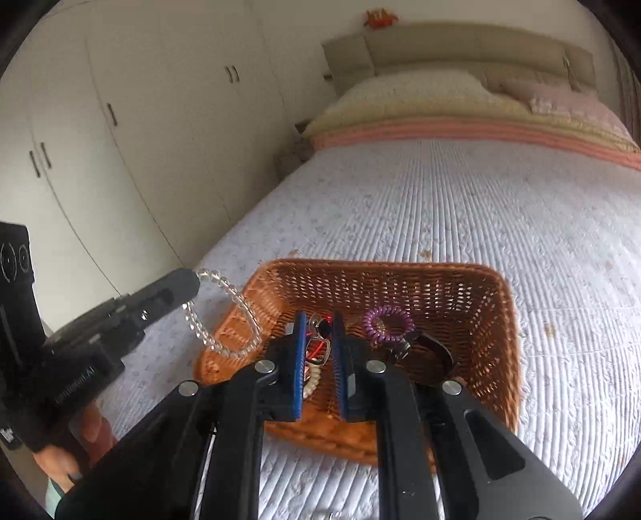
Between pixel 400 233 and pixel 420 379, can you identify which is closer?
pixel 420 379

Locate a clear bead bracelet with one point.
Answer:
(224, 316)

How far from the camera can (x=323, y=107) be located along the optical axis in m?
1.58

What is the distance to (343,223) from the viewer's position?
1.520ft

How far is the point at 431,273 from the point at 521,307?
0.14 metres

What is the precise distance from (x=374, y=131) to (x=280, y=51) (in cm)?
125.5

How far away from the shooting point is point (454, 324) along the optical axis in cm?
22.7

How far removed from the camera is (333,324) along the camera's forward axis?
0.356 feet

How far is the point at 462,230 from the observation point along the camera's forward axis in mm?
355

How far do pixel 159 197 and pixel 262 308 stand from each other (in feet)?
3.31

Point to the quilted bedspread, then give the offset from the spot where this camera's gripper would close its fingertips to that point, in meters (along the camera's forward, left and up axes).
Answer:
(500,224), offset (0.208, -0.310, 0.099)

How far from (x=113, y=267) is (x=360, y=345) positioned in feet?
3.66

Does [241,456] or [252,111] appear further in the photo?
[252,111]

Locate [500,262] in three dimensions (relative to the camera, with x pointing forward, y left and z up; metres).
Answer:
(0.280, -0.255, -0.003)

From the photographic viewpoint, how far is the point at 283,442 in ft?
0.63

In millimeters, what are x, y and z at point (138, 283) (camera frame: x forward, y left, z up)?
(890, 813, -104)

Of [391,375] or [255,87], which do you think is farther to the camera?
[255,87]

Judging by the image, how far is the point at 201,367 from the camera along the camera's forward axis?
0.21 metres

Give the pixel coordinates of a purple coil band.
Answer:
[388, 323]

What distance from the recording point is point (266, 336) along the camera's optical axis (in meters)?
0.28
